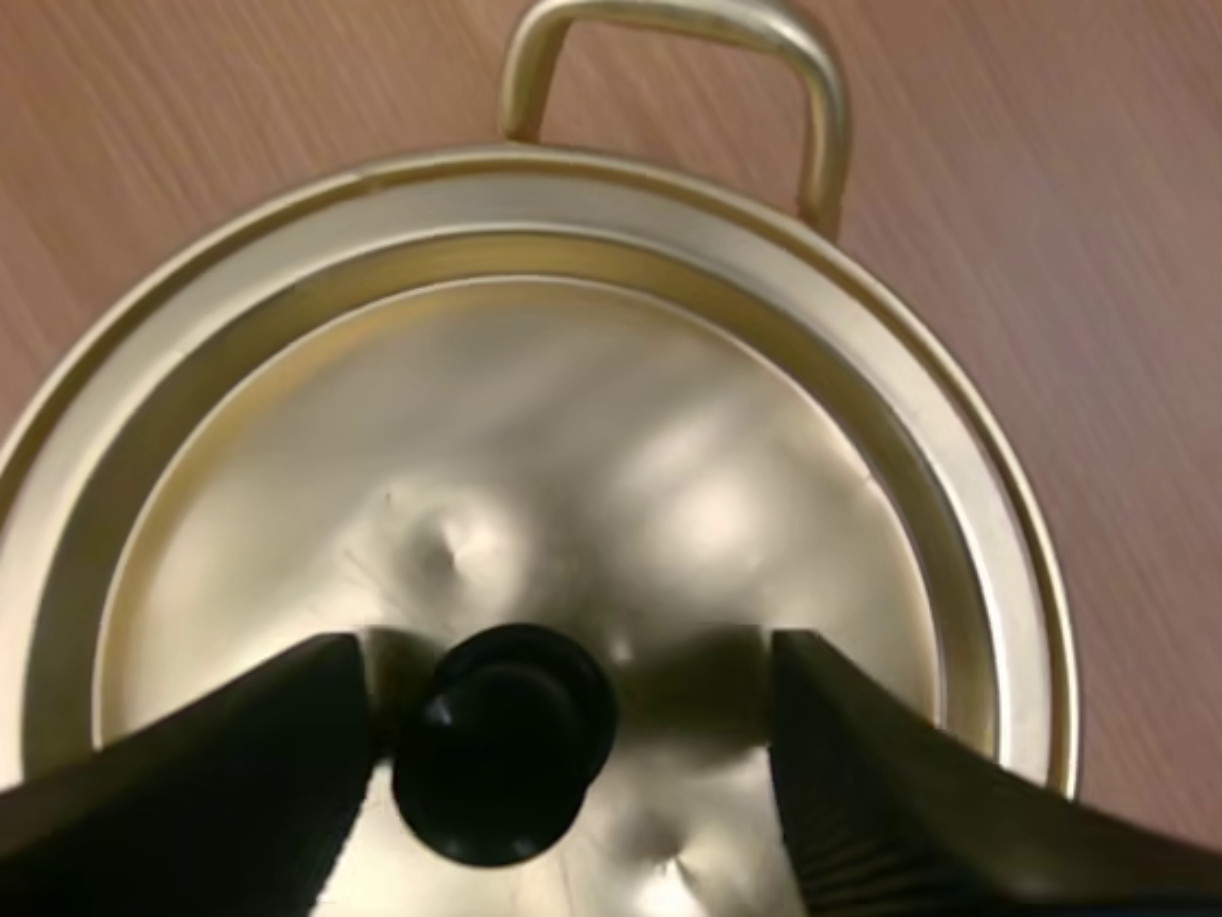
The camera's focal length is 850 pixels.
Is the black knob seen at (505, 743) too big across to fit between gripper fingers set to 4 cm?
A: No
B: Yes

A

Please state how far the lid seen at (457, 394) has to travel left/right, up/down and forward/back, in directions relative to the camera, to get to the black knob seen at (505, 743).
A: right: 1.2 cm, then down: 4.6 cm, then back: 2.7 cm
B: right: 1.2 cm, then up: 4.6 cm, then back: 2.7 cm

A

